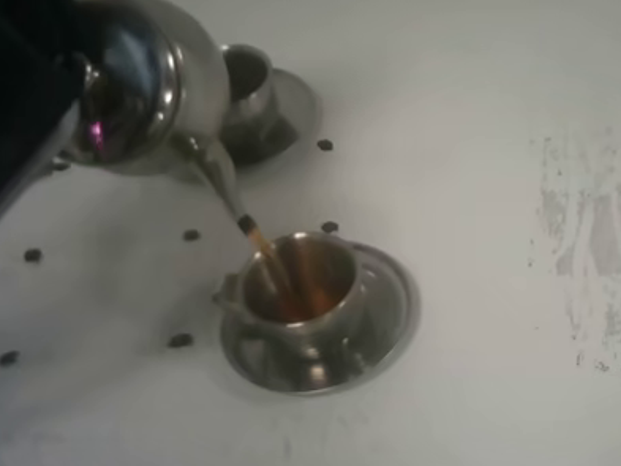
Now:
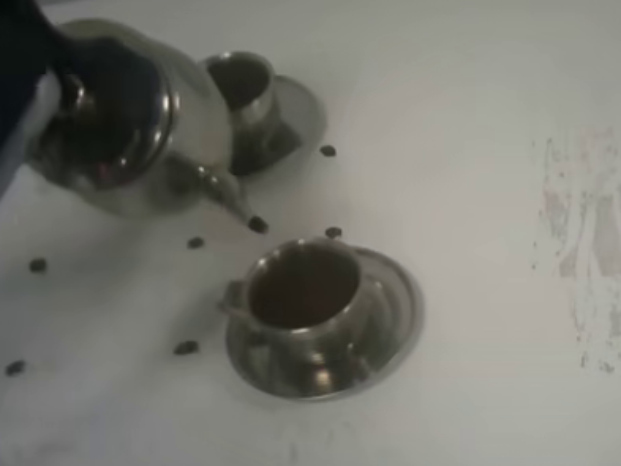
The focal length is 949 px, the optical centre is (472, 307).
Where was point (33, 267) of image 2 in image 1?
[28, 258]
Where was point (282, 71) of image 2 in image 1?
[279, 65]
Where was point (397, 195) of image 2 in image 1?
[394, 190]
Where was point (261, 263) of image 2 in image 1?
[257, 256]
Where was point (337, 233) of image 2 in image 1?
[333, 227]
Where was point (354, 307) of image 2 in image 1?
[350, 302]
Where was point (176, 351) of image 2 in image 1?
[169, 344]
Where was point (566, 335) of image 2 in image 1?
[562, 333]
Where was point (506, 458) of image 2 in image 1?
[500, 456]
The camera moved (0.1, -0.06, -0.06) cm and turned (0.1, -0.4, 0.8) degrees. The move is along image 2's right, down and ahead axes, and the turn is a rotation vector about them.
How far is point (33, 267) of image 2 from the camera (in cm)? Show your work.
Match in image 1: (28, 258)
Lens distortion: too large to triangulate
Estimated depth ≈ 52.9 cm
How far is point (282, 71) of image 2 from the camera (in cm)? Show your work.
Match in image 1: (279, 65)
Lens distortion: small
Without the rotation = (279, 65) rotated by (-0.1, 0.4, -0.8) degrees = (283, 70)
Shift in x = 283 - 282 = 1 px, too small to triangulate
Estimated depth ≈ 61.7 cm
